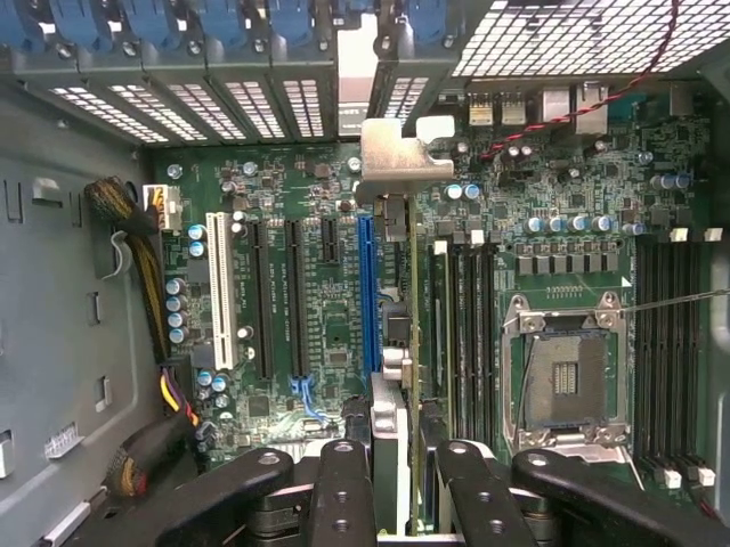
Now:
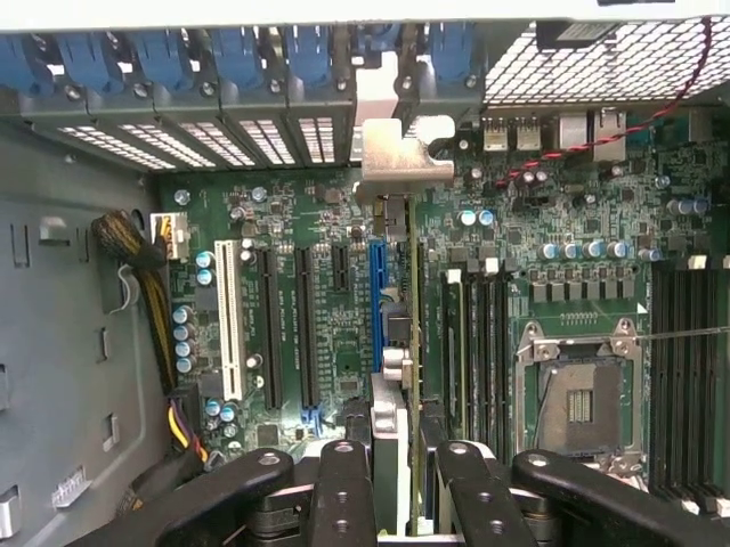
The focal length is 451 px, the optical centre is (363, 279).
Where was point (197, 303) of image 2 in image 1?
[190, 276]
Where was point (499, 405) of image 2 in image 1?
[485, 376]
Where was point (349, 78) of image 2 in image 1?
[331, 38]
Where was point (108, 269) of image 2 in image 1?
[101, 235]
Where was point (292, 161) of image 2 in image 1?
[282, 134]
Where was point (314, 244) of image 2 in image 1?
[304, 218]
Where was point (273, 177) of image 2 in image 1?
[263, 152]
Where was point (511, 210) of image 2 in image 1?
[497, 185]
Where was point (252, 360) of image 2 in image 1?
[243, 331]
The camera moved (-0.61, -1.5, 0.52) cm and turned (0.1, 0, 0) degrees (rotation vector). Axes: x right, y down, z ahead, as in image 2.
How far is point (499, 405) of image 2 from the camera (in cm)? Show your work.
Same point in image 1: (485, 376)
Lens distortion: small
Without the rotation = (485, 376) rotated by (-0.1, 0, 0) degrees = (485, 377)
Parallax in y = 377 - 405 = -28 px
Pixels from centre = 377 - 279 = 98 px
Depth = (focal length * move down - pixels from centre * move ahead) / parallax = (451 * (-1.5) - 98 * 0.52) / (-28) = (-676.5 - 50.96) / (-28) = -727.46 / (-28) = 26.0 cm
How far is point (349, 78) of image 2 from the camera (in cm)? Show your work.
Same point in image 1: (331, 38)
Lens distortion: small
Without the rotation = (331, 38) rotated by (-0.1, 0, 0) degrees = (331, 39)
Parallax in y = 39 - 78 = -39 px
Pixels from centre = 39 - 279 = -240 px
Depth = (focal length * move down - pixels from centre * move ahead) / parallax = (451 * (-1.5) - (-240) * 0.52) / (-39) = (-676.5 - (-124.8)) / (-39) = -551.7 / (-39) = 14.1 cm
